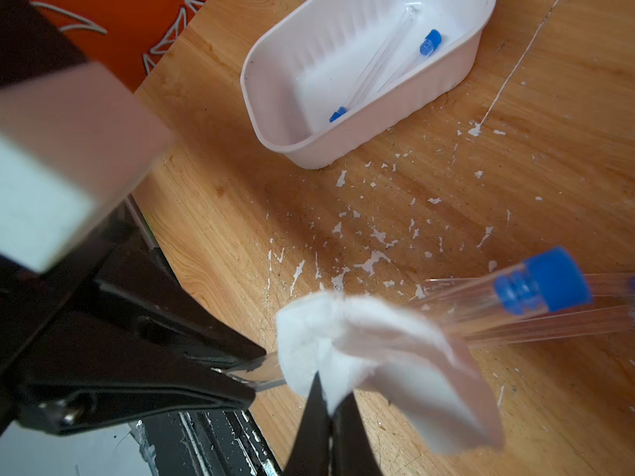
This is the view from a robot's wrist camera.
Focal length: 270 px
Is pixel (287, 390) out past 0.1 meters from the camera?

yes

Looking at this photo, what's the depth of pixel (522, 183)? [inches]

I'd say 8.8 inches.

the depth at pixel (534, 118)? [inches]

I'd estimate 9.2 inches.

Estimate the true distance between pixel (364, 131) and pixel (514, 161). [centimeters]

Just about 14.1 centimeters.

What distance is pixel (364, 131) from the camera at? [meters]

Depth: 0.271 meters.

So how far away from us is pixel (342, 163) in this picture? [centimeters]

Around 30.5 centimeters.

